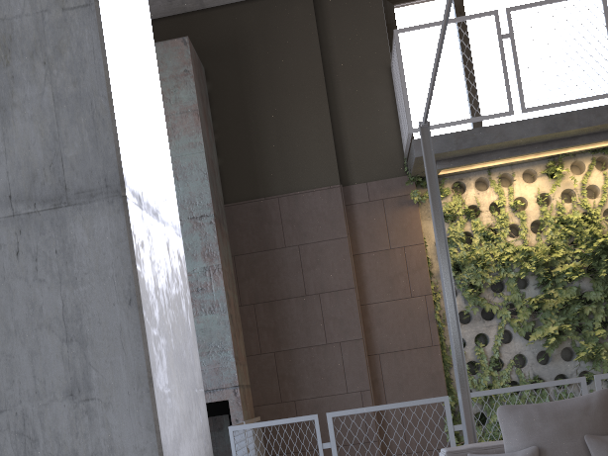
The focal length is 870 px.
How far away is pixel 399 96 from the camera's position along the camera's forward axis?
859cm

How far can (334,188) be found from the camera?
870 centimetres

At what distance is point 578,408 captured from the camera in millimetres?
4162

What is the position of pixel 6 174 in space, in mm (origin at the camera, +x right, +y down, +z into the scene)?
(-555, -100, 1626)

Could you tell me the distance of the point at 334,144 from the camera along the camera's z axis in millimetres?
8788

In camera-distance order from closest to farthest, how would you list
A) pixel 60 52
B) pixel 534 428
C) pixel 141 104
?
pixel 60 52
pixel 141 104
pixel 534 428

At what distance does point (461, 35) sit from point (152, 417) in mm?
8121

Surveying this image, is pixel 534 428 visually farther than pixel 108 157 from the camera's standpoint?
Yes

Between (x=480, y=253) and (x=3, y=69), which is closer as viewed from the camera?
(x=3, y=69)

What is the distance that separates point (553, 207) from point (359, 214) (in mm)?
1870

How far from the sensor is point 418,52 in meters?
9.16

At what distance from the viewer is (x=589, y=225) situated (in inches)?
343

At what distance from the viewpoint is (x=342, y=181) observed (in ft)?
29.0

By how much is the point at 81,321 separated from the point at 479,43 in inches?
319

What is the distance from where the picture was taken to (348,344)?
842 cm

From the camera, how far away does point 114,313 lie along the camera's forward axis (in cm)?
157

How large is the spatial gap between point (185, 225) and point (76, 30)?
6296 mm

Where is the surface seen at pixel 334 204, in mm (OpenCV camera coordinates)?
(289, -220, 8672)

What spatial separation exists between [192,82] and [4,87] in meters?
6.58

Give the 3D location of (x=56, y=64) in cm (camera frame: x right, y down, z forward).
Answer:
(-46, -30, 165)

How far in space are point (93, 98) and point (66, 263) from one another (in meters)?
0.31

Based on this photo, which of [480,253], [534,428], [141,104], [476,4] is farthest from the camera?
[476,4]

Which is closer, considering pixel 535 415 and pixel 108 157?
pixel 108 157
